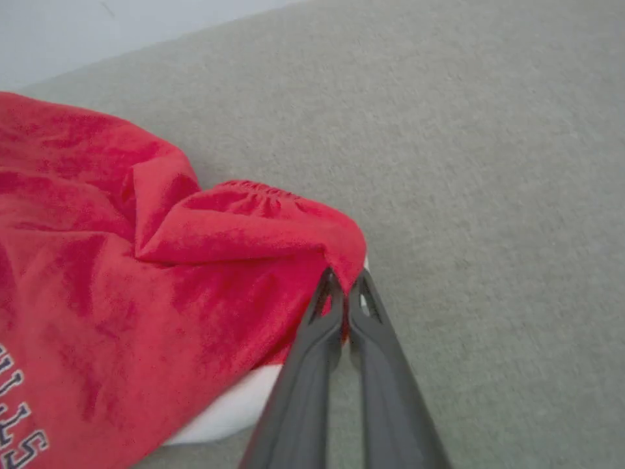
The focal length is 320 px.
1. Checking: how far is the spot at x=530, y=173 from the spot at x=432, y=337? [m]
about 0.100 m
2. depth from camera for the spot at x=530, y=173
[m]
about 0.155 m
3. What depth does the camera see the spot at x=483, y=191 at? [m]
about 0.154 m
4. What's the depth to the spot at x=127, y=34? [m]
about 0.446 m
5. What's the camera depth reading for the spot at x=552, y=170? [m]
about 0.153 m
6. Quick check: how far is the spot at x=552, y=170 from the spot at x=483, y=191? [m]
about 0.040 m
